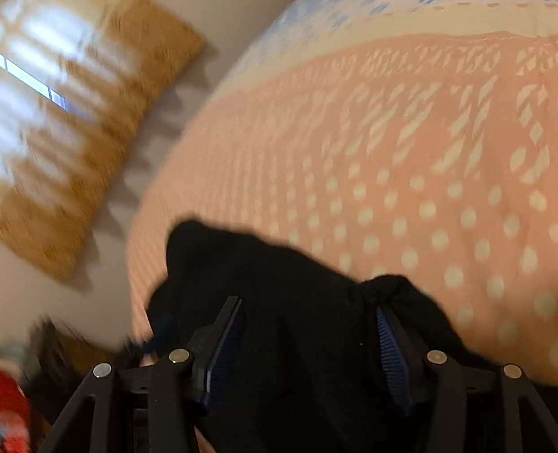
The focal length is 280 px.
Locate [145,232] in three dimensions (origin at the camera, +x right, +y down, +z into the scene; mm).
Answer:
(-246, 10, 464)

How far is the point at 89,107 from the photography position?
39.94 inches

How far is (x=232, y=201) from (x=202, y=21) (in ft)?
5.06

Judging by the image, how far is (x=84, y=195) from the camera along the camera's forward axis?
111.5cm

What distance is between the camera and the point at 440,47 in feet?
0.52

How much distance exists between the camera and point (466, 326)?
8.5 centimetres

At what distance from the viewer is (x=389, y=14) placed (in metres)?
0.23

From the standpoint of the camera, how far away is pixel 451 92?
139mm

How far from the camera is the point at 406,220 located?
131mm

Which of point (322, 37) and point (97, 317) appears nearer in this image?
point (322, 37)

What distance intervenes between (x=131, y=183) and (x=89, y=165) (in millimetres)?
259

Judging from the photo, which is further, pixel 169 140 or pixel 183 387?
pixel 169 140

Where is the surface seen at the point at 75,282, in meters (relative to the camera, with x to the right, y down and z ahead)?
(-1.142, 0.297, 1.201)

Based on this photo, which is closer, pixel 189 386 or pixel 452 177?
pixel 189 386

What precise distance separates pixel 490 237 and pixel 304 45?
393 millimetres

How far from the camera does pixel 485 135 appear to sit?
0.11m

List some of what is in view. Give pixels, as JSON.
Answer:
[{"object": "pants", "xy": [301, 370]}]

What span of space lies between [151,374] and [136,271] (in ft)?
1.30
